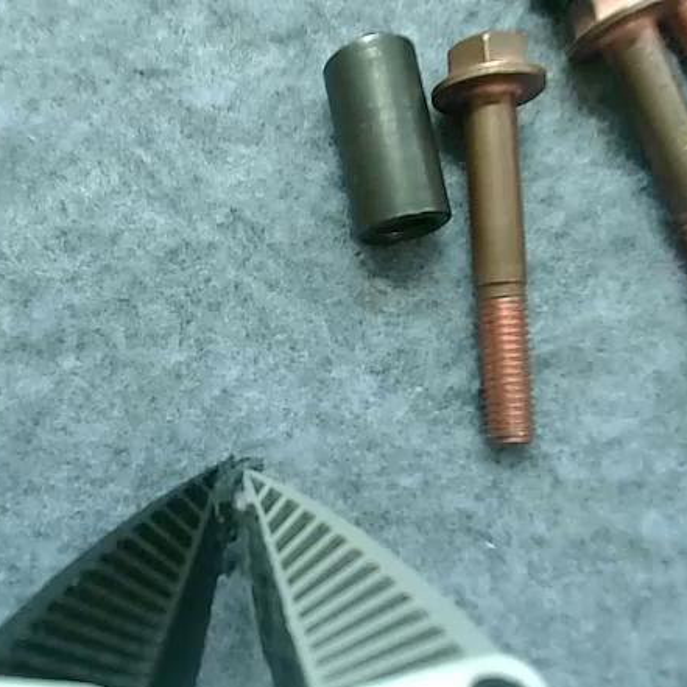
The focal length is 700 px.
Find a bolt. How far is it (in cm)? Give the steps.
Position in the image: (494, 236)
Opposite edges: (479, 363), (490, 31)
Apparent size = sqrt((490 - 479)^2 + (363 - 31)^2) = 332 px
Actual size ≈ 5.9 cm
Depth = focal length * actual size / apparent size = 700 * 5.9 / 332 = 12.4 cm
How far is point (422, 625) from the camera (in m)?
0.087
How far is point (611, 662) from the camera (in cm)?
13.0
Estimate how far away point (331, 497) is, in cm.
13.3
